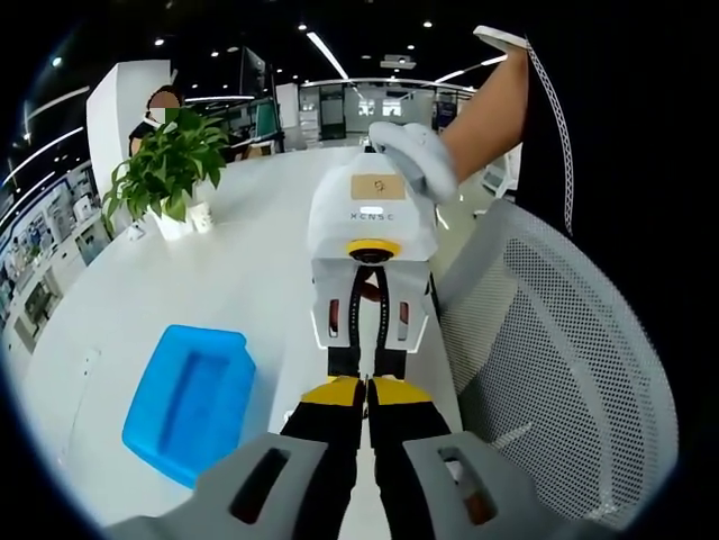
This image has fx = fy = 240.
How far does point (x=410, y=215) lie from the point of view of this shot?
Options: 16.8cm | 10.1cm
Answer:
10.1cm
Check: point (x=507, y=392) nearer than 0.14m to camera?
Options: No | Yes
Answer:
No
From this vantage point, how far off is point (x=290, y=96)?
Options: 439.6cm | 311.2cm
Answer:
439.6cm
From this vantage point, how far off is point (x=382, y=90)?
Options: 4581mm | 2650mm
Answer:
4581mm
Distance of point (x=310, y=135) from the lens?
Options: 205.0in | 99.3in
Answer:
205.0in
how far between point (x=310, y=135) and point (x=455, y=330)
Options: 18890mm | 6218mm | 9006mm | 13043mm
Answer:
6218mm
